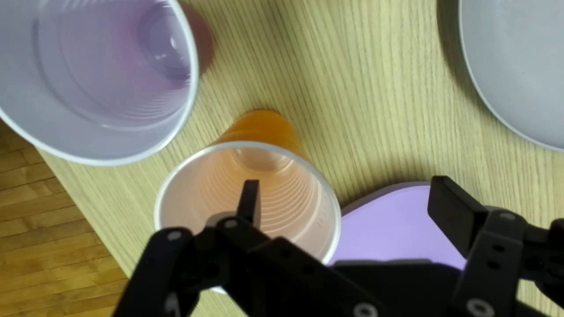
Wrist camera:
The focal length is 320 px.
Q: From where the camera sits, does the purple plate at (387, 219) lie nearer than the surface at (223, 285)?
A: No.
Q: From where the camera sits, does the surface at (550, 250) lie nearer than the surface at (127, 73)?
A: Yes.
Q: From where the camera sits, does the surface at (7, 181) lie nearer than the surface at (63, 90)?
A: No.
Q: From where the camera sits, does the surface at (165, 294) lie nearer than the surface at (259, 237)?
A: Yes.
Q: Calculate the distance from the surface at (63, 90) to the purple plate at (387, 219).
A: About 259 mm.
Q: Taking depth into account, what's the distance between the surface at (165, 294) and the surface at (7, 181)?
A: About 1347 mm.
